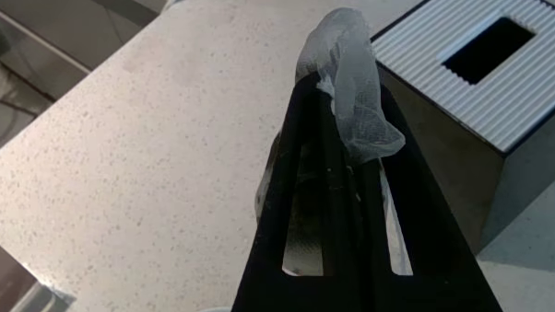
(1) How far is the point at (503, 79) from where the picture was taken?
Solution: 39.9 cm.
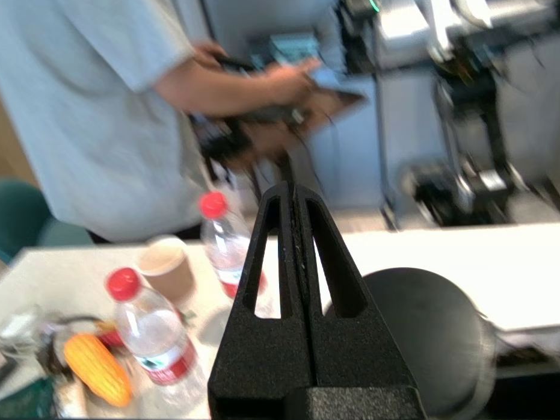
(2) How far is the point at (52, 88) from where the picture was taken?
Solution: 64.2 cm.
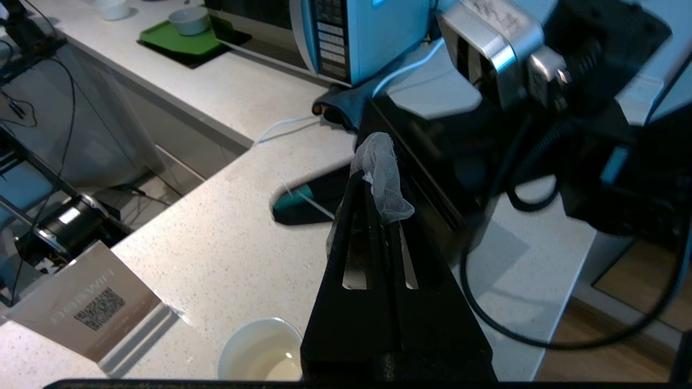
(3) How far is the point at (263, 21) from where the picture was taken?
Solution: 82.3 cm.
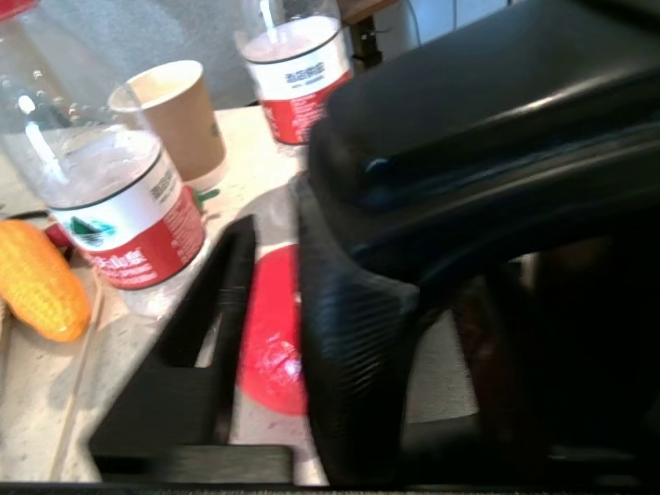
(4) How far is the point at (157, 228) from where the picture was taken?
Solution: 22.5 cm.
